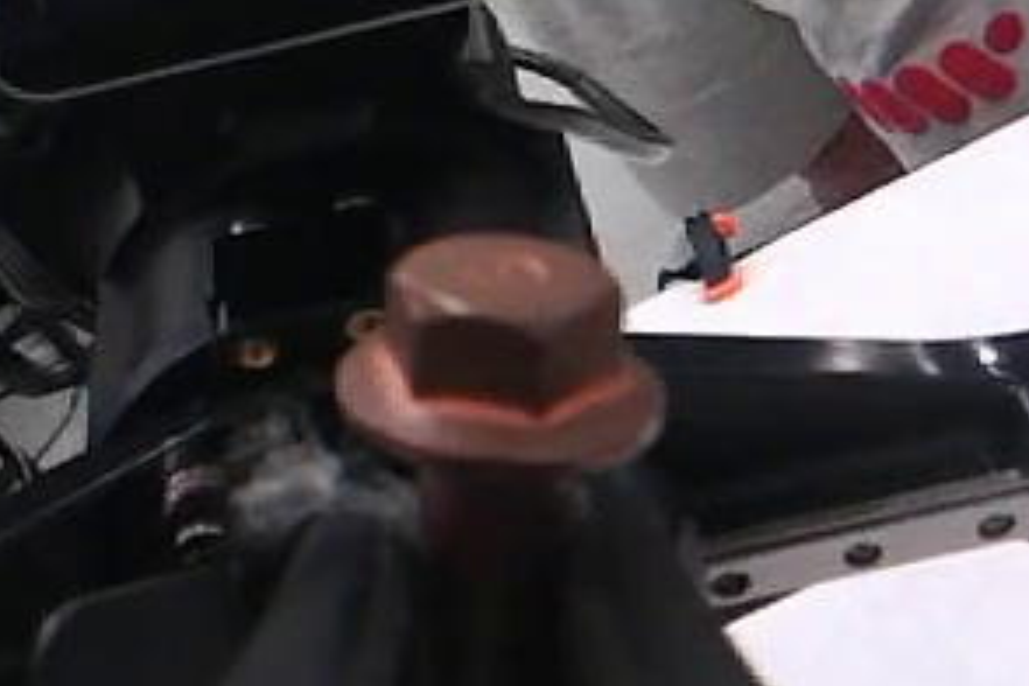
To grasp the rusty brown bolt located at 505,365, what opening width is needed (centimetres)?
1.7 centimetres
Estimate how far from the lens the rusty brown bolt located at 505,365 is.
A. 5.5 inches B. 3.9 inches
B
